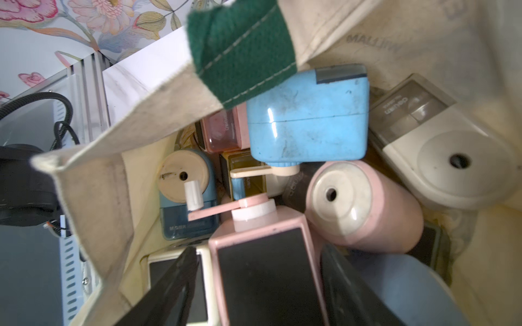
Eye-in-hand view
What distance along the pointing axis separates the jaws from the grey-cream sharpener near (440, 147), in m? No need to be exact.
0.03 m more.
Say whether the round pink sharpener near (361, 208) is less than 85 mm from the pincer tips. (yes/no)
Yes.
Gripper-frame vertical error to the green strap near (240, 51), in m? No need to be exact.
For the arm to point straight at the green strap near (240, 51), its up/down shift in the gripper's own frame is 0.09 m up.
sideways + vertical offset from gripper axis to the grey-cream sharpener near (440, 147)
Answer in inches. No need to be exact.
It's 4 in right and 2 in up in the gripper's frame.
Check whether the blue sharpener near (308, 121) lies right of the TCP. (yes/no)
Yes.
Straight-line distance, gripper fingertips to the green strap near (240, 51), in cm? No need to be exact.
roughly 9 cm
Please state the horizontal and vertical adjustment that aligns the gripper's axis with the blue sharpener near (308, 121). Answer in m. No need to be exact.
To center the blue sharpener near (308, 121) on the tool axis, the gripper moves 0.03 m right and 0.05 m up.
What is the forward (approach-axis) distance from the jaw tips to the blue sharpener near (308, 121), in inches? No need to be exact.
2 in.
